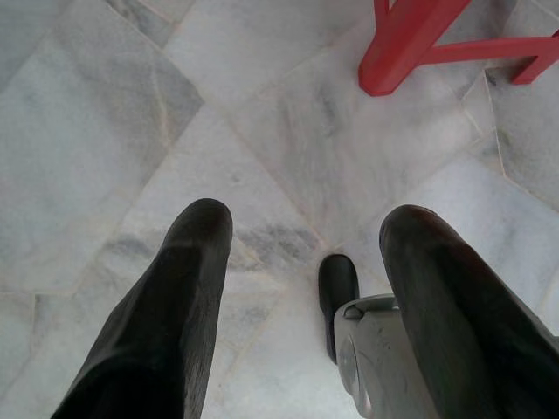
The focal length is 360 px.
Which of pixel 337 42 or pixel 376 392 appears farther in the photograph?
pixel 337 42

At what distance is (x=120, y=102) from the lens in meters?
0.68

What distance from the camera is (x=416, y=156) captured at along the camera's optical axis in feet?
2.19

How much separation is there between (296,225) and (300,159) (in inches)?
4.90

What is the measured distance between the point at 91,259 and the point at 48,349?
18.4cm

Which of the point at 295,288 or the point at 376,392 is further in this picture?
the point at 295,288

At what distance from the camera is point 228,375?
642mm

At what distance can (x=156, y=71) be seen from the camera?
684 millimetres

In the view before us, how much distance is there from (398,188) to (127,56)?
58.1 centimetres

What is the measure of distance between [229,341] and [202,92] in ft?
1.54

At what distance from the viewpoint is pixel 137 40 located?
2.263ft

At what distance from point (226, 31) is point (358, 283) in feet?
1.77

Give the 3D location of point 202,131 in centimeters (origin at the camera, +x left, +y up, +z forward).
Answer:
(15.0, 14.3, 67.3)

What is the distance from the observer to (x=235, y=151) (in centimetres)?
66.9

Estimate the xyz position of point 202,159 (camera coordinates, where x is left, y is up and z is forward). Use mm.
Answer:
(149, 89, 670)

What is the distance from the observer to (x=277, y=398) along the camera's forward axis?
640 mm

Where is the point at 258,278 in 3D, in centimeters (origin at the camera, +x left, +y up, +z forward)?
(4.1, -13.1, 65.3)

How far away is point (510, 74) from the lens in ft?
2.24

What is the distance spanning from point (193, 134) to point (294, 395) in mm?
518

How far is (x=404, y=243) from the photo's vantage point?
91mm
